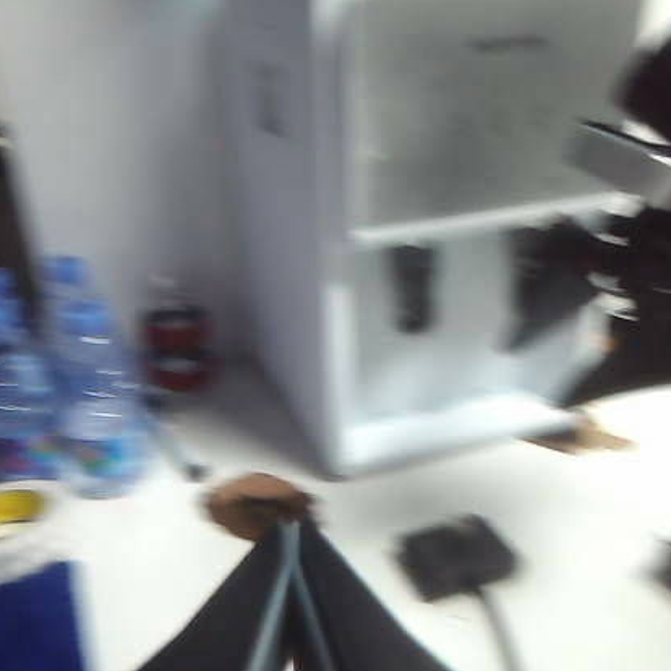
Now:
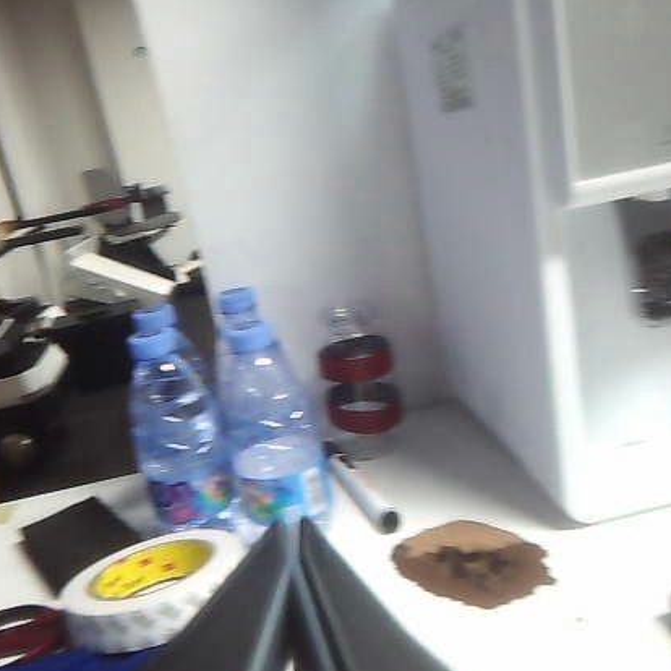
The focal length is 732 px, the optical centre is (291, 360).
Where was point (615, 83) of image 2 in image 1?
[387, 166]
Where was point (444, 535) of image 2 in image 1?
[242, 485]
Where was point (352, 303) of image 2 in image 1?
[171, 274]
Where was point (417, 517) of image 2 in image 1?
[219, 468]
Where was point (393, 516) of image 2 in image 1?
[199, 468]
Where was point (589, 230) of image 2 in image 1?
[363, 263]
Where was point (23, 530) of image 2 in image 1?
out of view
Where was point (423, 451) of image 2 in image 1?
[228, 407]
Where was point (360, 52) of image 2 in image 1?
[192, 52]
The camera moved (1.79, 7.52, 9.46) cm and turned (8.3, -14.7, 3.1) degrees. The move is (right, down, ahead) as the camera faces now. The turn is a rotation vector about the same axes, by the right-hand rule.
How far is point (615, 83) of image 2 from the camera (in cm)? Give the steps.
Match in image 1: (387, 166)
Lens distortion: small
Corrected for the turn = (387, 166) rotated by (-8.3, 14.7, -3.1) degrees = (575, 257)
Shift in y = 257 - 83 = 174 px
Pixels from centre = 257 - 360 = -103 px
Depth = (focal length * move down - pixels from centre * move ahead) / shift = (732 * 7.52 - (-103) * 9.46) / 174 = (5504.64 - (-974.38)) / 174 = 6479.02 / 174 = 37.2 cm
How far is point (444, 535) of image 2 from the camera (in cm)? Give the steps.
Match in image 1: (242, 485)
Lens distortion: small
Corrected for the turn = (242, 485) rotated by (-8.3, 14.7, -3.1) degrees = (444, 599)
Shift in y = 599 - 535 = 64 px
Pixels from centre = 599 - 360 = 239 px
Depth = (focal length * move down - pixels from centre * move ahead) / shift = (732 * 7.52 - 239 * 9.46) / 64 = (5504.64 - 2260.94) / 64 = 3243.7 / 64 = 50.7 cm
